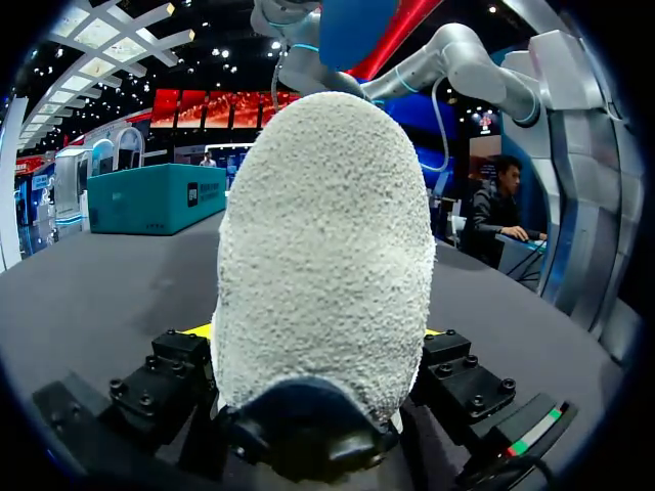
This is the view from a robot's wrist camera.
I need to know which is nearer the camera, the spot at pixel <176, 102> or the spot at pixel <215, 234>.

the spot at pixel <215, 234>

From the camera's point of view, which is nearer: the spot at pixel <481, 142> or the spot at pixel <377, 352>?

the spot at pixel <377, 352>

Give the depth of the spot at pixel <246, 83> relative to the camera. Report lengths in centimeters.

396 cm

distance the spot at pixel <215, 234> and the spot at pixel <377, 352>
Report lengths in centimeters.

41 cm

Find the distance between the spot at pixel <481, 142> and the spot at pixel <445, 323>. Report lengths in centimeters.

451 cm

